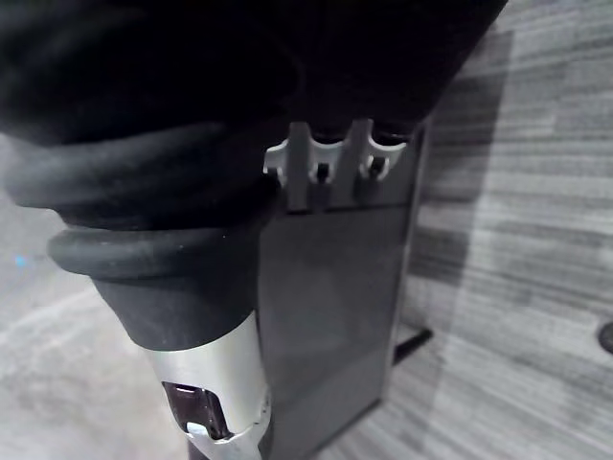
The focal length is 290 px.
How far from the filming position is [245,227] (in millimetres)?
64

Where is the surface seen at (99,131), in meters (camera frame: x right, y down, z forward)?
(-0.030, -0.016, 0.044)

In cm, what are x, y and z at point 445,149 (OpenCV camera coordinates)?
(29.1, -17.9, 57.5)

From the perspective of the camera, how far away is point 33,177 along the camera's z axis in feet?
0.154

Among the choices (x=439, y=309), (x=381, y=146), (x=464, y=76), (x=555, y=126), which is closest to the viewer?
(x=381, y=146)

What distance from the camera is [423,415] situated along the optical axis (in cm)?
71.9

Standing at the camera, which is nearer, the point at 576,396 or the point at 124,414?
the point at 124,414

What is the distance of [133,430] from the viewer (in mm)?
256

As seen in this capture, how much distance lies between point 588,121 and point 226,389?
0.595 m

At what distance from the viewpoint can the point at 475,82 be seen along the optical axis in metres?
0.515

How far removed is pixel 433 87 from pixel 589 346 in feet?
1.977

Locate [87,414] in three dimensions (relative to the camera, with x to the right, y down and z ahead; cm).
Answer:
(-17.0, 14.1, 22.9)

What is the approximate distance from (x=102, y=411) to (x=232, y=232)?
10.65 inches

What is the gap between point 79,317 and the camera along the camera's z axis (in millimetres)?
211

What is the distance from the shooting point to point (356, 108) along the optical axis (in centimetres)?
9.4

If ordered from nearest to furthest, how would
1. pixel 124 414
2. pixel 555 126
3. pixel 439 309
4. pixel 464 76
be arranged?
pixel 124 414
pixel 555 126
pixel 464 76
pixel 439 309

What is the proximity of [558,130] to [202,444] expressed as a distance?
1.979 feet

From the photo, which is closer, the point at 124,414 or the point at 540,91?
the point at 124,414

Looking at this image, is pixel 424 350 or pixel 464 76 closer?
pixel 464 76

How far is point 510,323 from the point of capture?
0.538 metres

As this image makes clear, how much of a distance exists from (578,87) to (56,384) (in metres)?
0.708

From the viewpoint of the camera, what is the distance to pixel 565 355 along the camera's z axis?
480 millimetres

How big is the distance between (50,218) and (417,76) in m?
0.226
